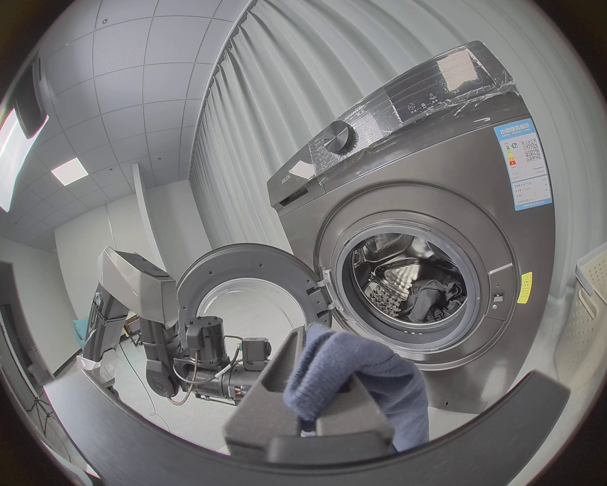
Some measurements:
(1) how far away is the spot at pixel 270,300 from the camera in this shot
(in cm) Leave out the unit.
Solution: 40.5
(2) Please report the distance between the lens and the spot at pixel 154,257. (in cm) Leave out the unit.
Solution: 248.3
(3) does the spot at pixel 382,116 sit closer to the lens than the spot at pixel 159,199 does
Solution: Yes.
(4) What depth does the camera see the spot at pixel 427,197 at? (in cm) Leave out the unit.
Solution: 21.0
(5) What distance is there between the spot at pixel 159,199 and the spot at pixel 427,197? (in cm) Leave out the unit.
Solution: 551.5
(6) Is the spot at pixel 234,302 further away from the camera than the spot at pixel 241,156?
Solution: No.
